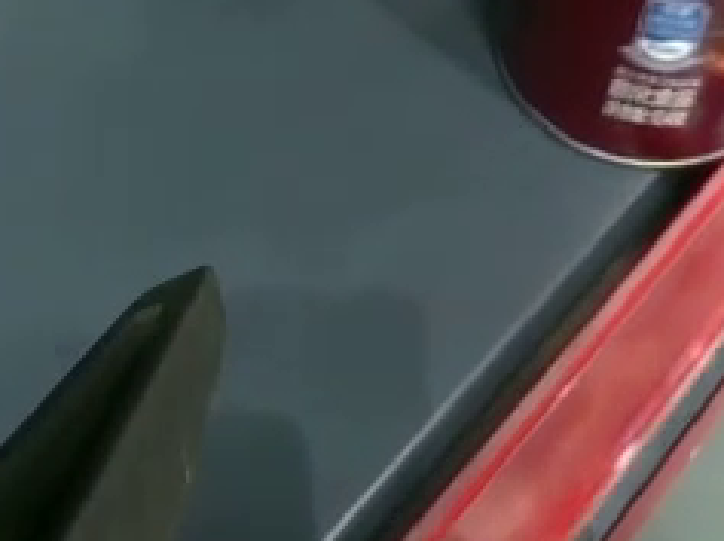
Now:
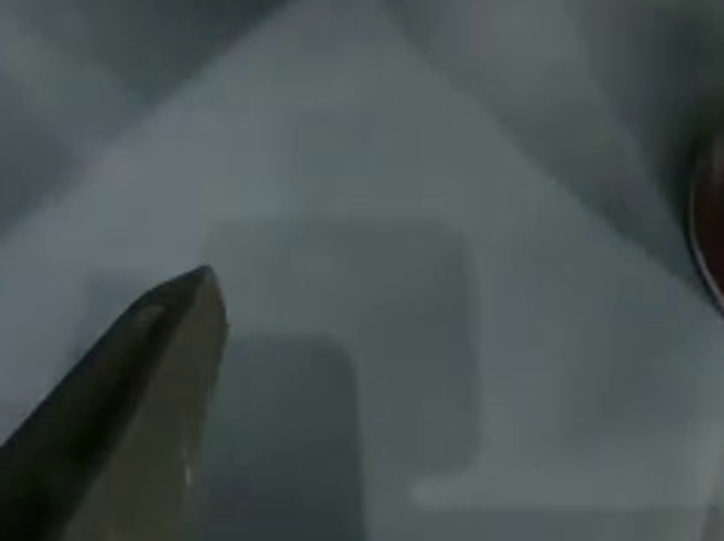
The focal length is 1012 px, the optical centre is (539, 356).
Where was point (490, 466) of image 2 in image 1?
[321, 221]
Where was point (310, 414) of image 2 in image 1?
[169, 183]
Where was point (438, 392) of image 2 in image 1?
[279, 167]
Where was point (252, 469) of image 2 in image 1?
[119, 225]
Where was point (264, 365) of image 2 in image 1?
[131, 148]
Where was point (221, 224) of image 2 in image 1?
[97, 43]
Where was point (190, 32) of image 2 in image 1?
out of view
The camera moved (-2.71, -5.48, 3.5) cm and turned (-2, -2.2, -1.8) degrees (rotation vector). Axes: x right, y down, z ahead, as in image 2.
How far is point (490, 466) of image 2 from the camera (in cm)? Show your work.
In image 1: (321, 221)
Lens distortion: small
Corrected for the turn = (321, 221) rotated by (2, 2.2, 1.8) degrees = (365, 180)
Shift in y = 180 − 466 = -286 px
Pixels from centre = 180 − 356 = -176 px
Depth = (focal length × move down − pixels from centre × move ahead) ÷ shift = (1012 × (-5.48) − (-176) × 3.5) ÷ (-286) = (-5545.76 − (-616)) ÷ (-286) = -4929.76 ÷ (-286) = 17.2 cm
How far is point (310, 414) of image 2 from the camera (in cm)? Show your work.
In image 1: (169, 183)
Lens distortion: small
Corrected for the turn = (169, 183) rotated by (2, 2.2, 1.8) degrees = (216, 138)
Shift in y = 138 − 414 = -276 px
Pixels from centre = 138 − 356 = -218 px
Depth = (focal length × move down − pixels from centre × move ahead) ÷ shift = (1012 × (-5.48) − (-218) × 3.5) ÷ (-276) = (-5545.76 − (-763)) ÷ (-276) = -4782.76 ÷ (-276) = 17.3 cm
